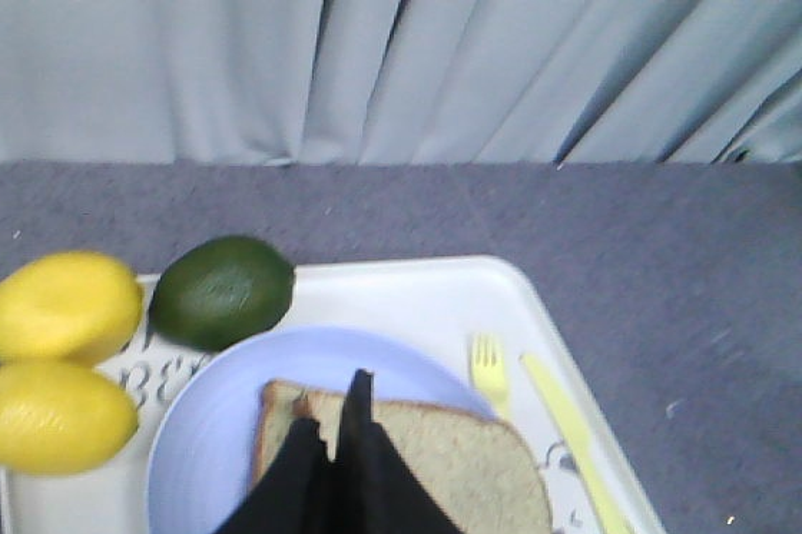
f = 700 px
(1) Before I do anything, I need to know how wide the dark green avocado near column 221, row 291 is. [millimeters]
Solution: Approximately 58 mm.
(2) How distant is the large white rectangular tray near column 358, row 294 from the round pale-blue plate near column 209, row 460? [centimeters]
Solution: About 16.2 cm.
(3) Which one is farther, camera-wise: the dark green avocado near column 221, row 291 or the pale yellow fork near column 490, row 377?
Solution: My answer is the pale yellow fork.
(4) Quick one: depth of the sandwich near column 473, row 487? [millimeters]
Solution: I'd estimate 372 mm.
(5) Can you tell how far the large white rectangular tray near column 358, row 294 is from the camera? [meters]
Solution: 0.494 m, roughly.
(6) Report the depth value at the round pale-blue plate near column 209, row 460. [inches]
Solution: About 15.6 in from the camera.
